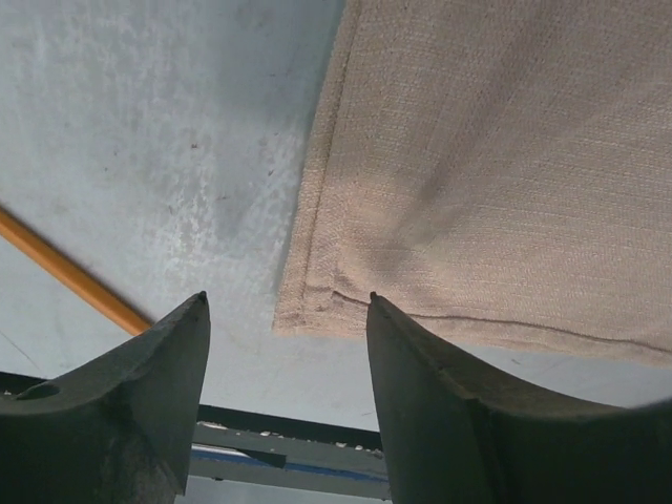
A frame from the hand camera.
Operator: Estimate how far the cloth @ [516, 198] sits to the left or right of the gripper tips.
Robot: Right by 0.07 metres.
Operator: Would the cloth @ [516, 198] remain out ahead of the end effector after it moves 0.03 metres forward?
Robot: No.
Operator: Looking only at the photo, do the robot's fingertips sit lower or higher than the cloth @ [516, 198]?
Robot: Lower.
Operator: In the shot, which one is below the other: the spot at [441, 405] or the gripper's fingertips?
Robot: The spot at [441, 405].
